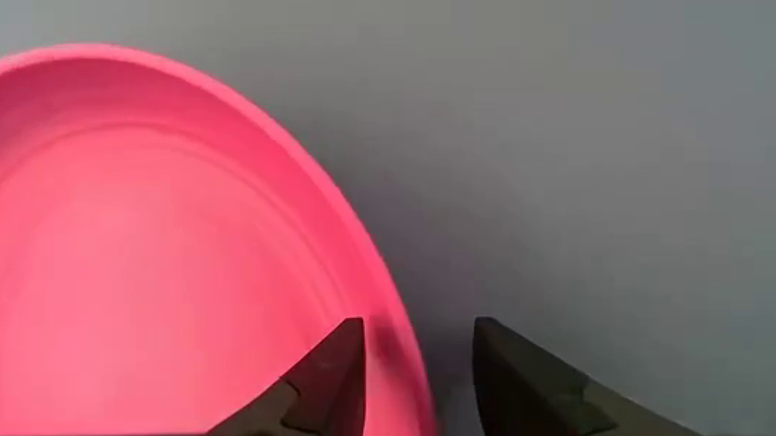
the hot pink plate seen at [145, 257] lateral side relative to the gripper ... left
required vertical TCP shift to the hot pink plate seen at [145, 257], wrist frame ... 1.0 centimetres up
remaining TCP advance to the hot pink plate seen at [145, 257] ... 3.2 centimetres
